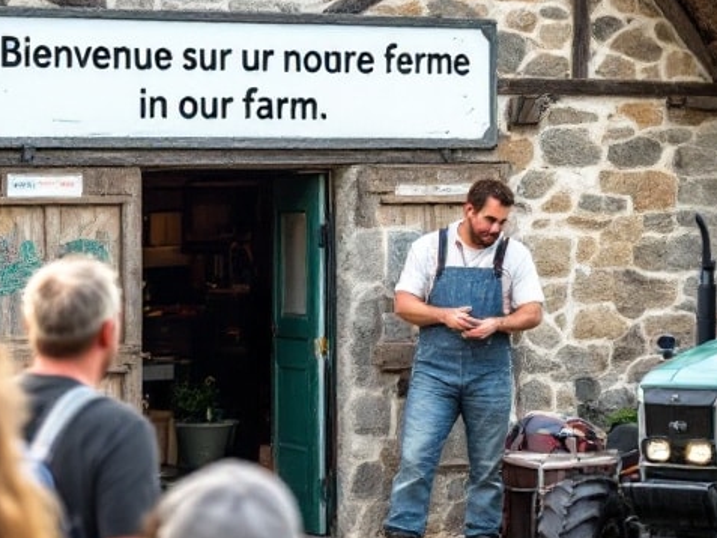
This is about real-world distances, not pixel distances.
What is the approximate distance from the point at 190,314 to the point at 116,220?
3616 millimetres

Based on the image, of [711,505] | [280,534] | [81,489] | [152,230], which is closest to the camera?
[280,534]

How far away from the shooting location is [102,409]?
13.9 feet

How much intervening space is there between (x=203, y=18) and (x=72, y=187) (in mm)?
1064

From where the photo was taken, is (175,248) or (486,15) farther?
(175,248)

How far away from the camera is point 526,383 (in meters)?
11.6

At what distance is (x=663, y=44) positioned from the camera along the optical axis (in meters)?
11.9

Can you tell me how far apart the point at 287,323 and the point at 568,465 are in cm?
167

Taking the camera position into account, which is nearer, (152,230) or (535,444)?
(535,444)

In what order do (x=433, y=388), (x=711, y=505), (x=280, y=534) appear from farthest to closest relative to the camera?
(x=433, y=388), (x=711, y=505), (x=280, y=534)

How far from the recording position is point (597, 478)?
8627 millimetres

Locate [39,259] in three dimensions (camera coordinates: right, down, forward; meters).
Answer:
(-1.48, -0.05, 10.11)

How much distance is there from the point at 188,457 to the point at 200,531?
9.68 m

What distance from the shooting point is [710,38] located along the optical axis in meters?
11.9

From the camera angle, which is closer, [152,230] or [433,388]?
[433,388]

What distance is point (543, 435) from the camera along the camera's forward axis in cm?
1110

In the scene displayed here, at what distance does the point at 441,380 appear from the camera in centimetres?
1031

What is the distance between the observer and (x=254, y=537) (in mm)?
3082

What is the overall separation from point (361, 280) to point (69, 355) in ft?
22.2

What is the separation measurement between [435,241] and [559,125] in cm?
168

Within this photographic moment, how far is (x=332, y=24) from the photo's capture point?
1083cm

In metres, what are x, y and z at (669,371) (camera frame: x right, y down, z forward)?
(1.18, 0.39, 8.38)

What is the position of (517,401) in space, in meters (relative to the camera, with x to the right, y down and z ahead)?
(0.84, 0.70, 11.58)
